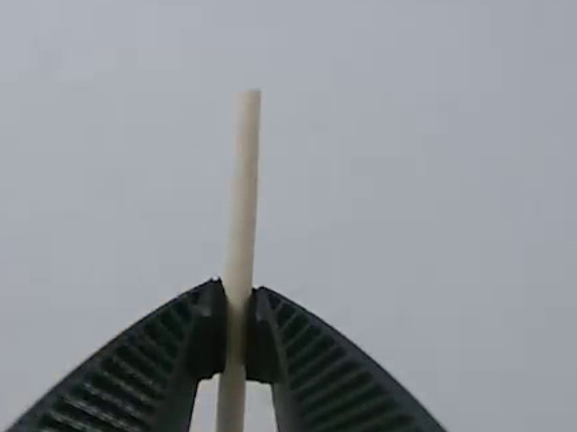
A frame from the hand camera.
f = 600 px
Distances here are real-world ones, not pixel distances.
The estimated distance from the spot at pixel (497, 403) to the spot at pixel (510, 108) is 17 cm.
The spot at pixel (277, 46) appears at a camera distance of 38 cm.
The segment joining the spot at pixel (289, 36) and the spot at pixel (277, 46) has a length of 1 cm.
The spot at pixel (432, 140) has a depth from the camera of 35 cm.
Measured in 3D, the distance from the spot at pixel (430, 208) to the spot at pixel (432, 140) is 4 cm.
